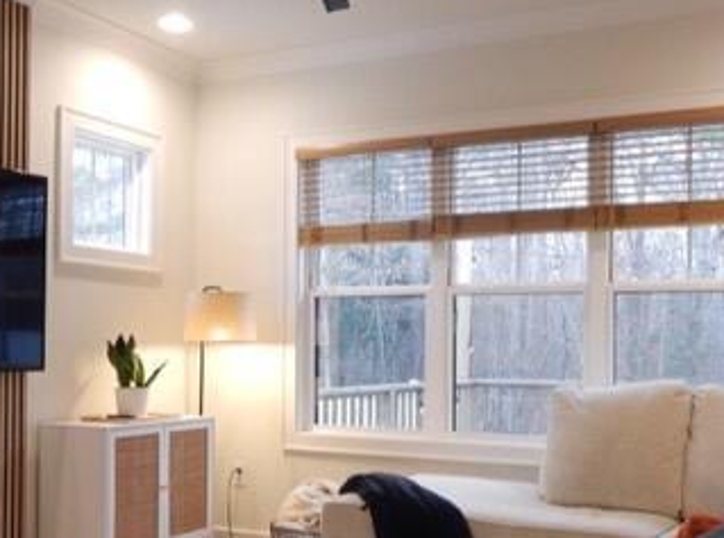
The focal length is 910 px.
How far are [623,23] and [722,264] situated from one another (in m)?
1.19

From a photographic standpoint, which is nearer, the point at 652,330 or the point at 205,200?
the point at 652,330

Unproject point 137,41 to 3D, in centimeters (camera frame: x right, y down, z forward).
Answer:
(-115, -115, 475)

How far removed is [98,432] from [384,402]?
4.94 feet

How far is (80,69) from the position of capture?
446 cm

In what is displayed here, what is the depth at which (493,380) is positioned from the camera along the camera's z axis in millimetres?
4453

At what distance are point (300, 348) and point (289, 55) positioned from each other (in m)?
1.57

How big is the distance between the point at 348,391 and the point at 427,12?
1954 mm

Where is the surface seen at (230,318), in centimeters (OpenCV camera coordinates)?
(-67, 26, 463)

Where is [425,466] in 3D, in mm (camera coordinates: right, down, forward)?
(316, 984, 4462)

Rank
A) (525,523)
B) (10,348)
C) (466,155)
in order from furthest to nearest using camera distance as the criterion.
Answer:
(466,155), (10,348), (525,523)

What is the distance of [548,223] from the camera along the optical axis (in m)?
4.31

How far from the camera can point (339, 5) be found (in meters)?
3.14

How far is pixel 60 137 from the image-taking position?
4.30 meters

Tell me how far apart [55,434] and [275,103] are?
2.12 metres

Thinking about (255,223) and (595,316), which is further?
(255,223)

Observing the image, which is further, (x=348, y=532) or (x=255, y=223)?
(x=255, y=223)

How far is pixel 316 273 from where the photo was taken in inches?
195

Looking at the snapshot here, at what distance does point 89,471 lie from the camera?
3917mm

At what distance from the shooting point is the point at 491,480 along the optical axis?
417 centimetres

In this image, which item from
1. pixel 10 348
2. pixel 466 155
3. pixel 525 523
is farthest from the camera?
pixel 466 155

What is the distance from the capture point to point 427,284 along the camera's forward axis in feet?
15.2

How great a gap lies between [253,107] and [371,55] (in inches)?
29.4
